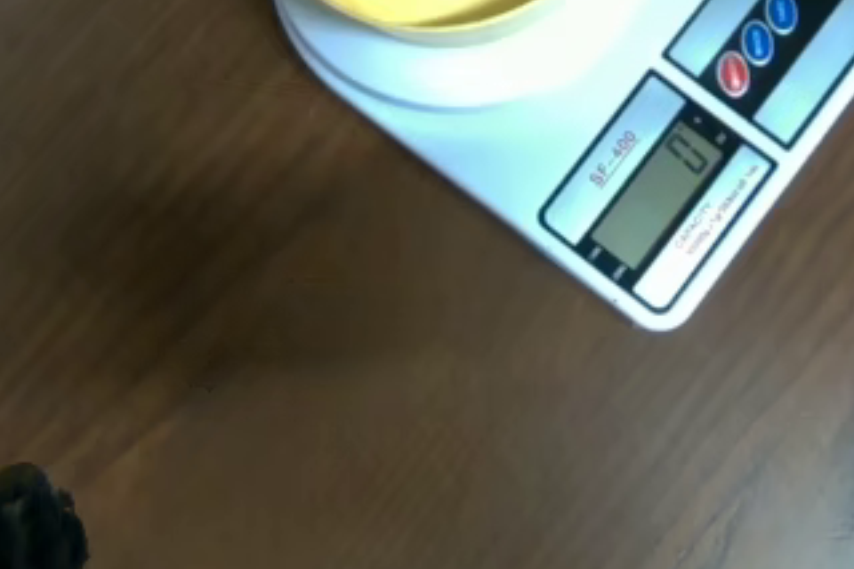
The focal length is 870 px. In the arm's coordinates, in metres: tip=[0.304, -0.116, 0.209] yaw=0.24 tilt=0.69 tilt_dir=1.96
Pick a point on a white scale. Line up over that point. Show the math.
White scale: at (625, 124)
Where the gripper would land: (558, 455)
Offset right in the picture ≈ 0.025 m
Offset up in the picture ≈ 0.112 m
Picture right, in the arm's axes = (cos(yaw), sin(yaw)) = (cos(0.24), sin(0.24)) = (0.971, 0.238)
Picture up, in the arm's axes = (-sin(yaw), cos(yaw)) = (-0.238, 0.971)
Move = offset right × picture right + offset up × picture up = 0.025 × (0.971, 0.238) + 0.112 × (-0.238, 0.971) = (-0.002, 0.115) m
Target = tip + move = (0.304, -0.116) + (-0.002, 0.115) = (0.302, -0.001) m
Length of the move = √((-0.002)² + 0.115²) = 0.115 m
Already lined up (within 0.02 m)? 0.115 ≥ 0.02, so no
